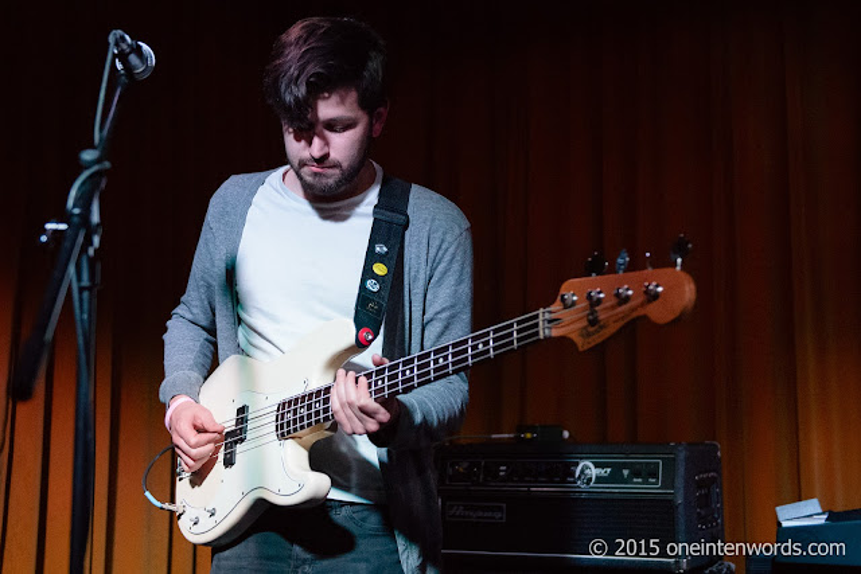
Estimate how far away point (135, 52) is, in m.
1.276
